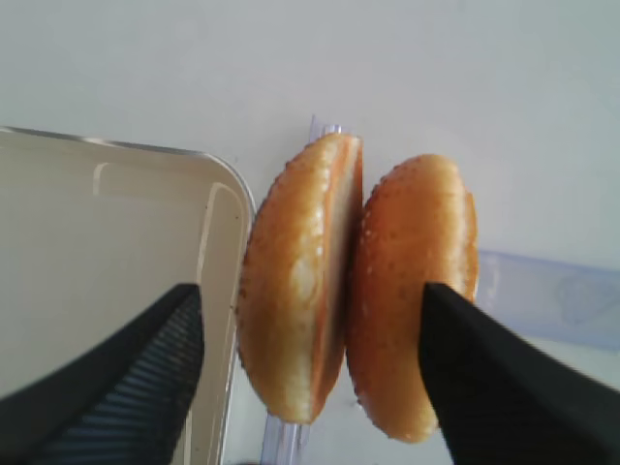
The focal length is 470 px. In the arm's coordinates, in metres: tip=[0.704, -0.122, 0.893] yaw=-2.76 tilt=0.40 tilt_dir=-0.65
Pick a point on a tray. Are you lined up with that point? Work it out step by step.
Tray: at (107, 253)
Spot straight below the gripper: (312, 312)
Offset right in the image ≈ -0.125 m
Offset up in the image ≈ 0.002 m
Image right, in the arm's axes = (cos(yaw), sin(yaw)) = (cos(-2.76), sin(-2.76)) = (-0.928, -0.372)
Image up, in the arm's axes = (-sin(yaw), cos(yaw)) = (0.372, -0.928)
Move = offset right * image right + offset up * image up = -0.125 * (-0.928, -0.372) + 0.002 * (0.372, -0.928) = (0.117, 0.045) m
Goal = tip + move = (0.704, -0.122) + (0.117, 0.045) = (0.821, -0.077) m
Length of the move = sqrt(0.117^2 + 0.045^2) = 0.125 m
Lined up (within 0.02 m)? 0.125 >= 0.02, so no
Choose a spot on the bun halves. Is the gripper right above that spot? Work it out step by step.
Bun halves: at (358, 290)
Spot straight below the gripper: (312, 312)
Offset right in the image ≈ 0.010 m
Offset up in the image ≈ 0.003 m
Image right, in the arm's axes = (cos(yaw), sin(yaw)) = (cos(-2.76), sin(-2.76)) = (-0.928, -0.372)
Image up, in the arm's axes = (-sin(yaw), cos(yaw)) = (0.372, -0.928)
Move = offset right * image right + offset up * image up = 0.010 * (-0.928, -0.372) + 0.003 * (0.372, -0.928) = (-0.008, -0.007) m
Goal = tip + move = (0.704, -0.122) + (-0.008, -0.007) = (0.696, -0.129) m
Length of the move = sqrt((-0.008)^2 + (-0.007)^2) = 0.011 m
Lined up (within 0.02 m)? 0.011 < 0.02, so yes
